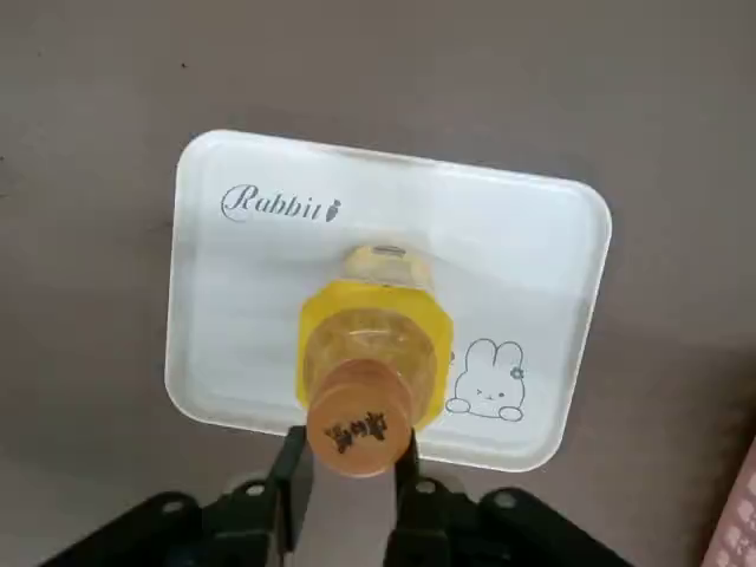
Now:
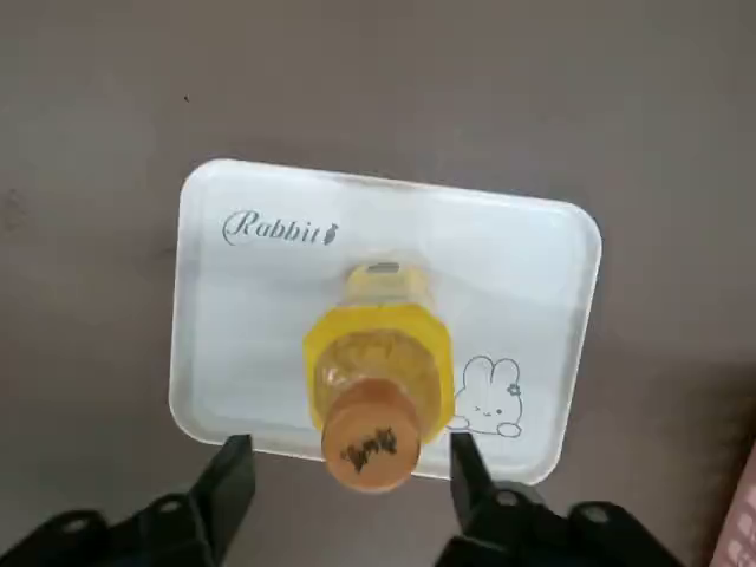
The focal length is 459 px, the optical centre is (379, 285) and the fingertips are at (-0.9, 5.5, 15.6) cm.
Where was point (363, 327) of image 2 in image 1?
[357, 306]
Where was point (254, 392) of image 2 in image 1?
[252, 373]
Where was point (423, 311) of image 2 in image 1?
[423, 293]
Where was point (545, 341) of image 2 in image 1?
[548, 328]
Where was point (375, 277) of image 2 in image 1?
[374, 258]
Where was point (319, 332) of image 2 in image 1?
[312, 310]
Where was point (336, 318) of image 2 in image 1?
[330, 296]
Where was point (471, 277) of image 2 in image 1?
[476, 259]
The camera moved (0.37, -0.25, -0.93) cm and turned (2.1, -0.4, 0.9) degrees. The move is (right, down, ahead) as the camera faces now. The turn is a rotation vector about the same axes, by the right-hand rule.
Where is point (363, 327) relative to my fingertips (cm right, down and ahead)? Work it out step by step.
Match in image 1: (357, 306)
Lens distortion: small
With the camera's turn undone = (357, 306) rotated by (-2.1, 0.4, -0.9) degrees = (361, 323)
Parallax in y = 323 - 327 = -4 px, too small to triangulate
Depth ≈ 18.4 cm
Right of the camera = (x - centre x) * depth / focal length = (363 - 379) * 18.4 / 459 = -0.6 cm
Down from the camera = (y - centre y) * depth / focal length = (327 - 285) * 18.4 / 459 = 1.7 cm
Offset = (right, down, depth) - fingertips = (-0.6, 1.7, 18.4) - (-0.9, 5.5, 15.6) = (0.3, -3.8, 2.8) cm
Would the fingertips close on that exact spot? no
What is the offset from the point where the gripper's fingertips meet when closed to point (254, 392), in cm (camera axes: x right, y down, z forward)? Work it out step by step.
Match in image 1: (252, 373)
Lens distortion: small
With the camera's turn undone = (252, 373) rotated by (-2.1, 0.4, -0.9) degrees = (256, 392)
Parallax in x = 256 - 254 = 2 px, too small to triangulate
Depth ≈ 36.2 cm
Right of the camera = (x - centre x) * depth / focal length = (254 - 379) * 36.2 / 459 = -9.9 cm
Down from the camera = (y - centre y) * depth / focal length = (392 - 285) * 36.2 / 459 = 8.4 cm
Offset = (right, down, depth) - fingertips = (-9.9, 8.4, 36.2) - (-0.9, 5.5, 15.6) = (-9.0, 2.9, 20.6) cm
Would the fingertips close on that exact spot? no
